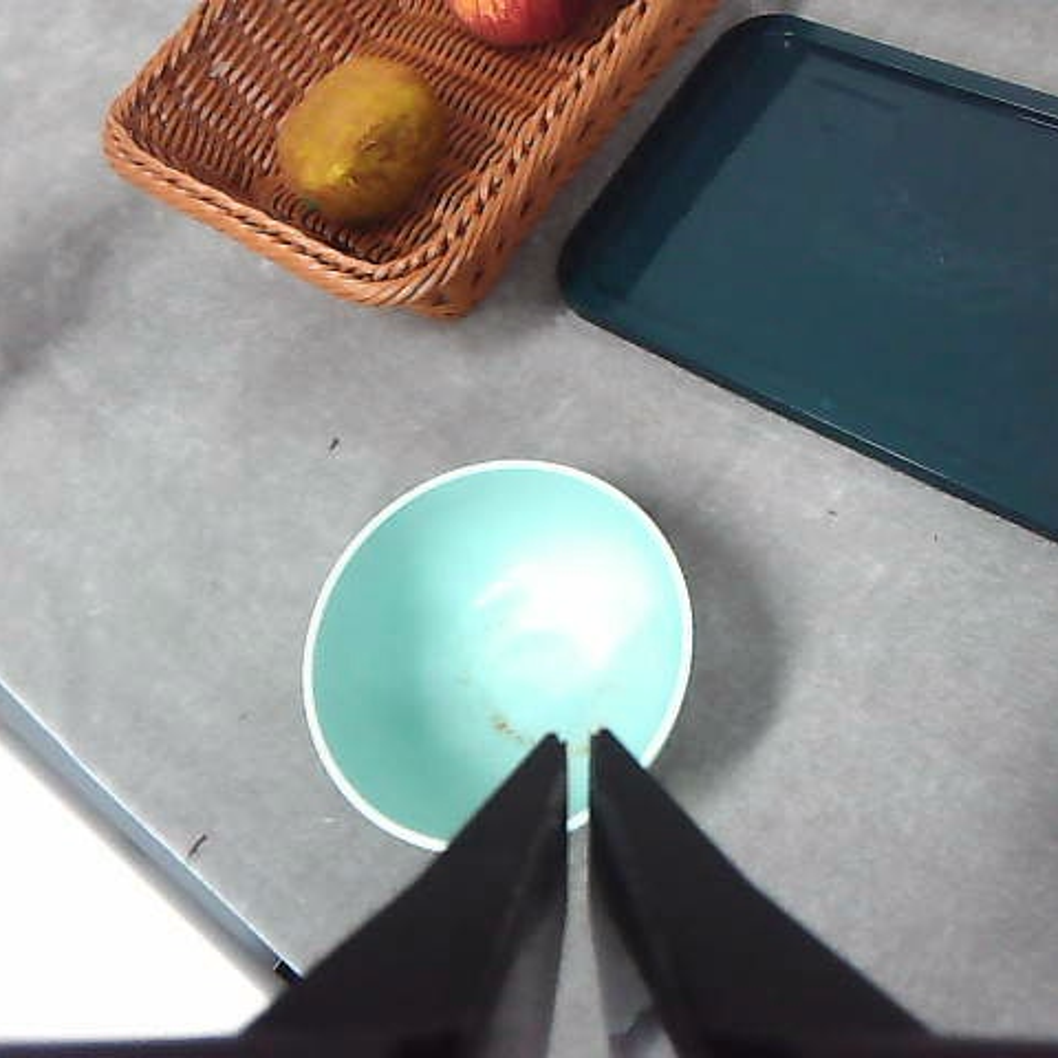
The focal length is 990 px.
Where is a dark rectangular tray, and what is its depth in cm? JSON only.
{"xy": [931, 287], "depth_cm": 36.4}
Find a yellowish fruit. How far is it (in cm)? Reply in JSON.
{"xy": [360, 137], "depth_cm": 39.2}
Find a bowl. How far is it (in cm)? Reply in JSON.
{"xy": [497, 653], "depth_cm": 35.2}
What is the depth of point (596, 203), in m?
0.414
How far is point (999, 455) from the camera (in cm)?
33.3
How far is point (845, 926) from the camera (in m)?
0.293
